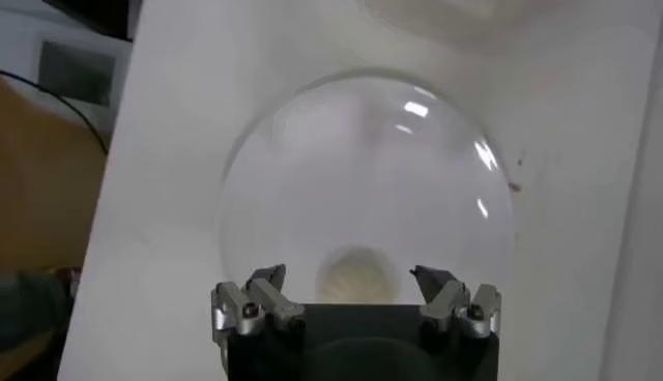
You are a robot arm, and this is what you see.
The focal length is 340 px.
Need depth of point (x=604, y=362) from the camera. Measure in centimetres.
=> The depth is 40.8 cm.
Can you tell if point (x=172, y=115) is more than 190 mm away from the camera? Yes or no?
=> yes
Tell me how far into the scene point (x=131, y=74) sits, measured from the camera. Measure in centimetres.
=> Maybe 35.0 cm.
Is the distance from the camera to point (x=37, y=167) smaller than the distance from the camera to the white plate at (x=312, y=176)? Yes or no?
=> no
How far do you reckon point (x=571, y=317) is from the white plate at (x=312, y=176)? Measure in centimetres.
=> Estimated: 35.2 cm.
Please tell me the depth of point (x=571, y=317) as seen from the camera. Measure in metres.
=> Around 0.403 m.
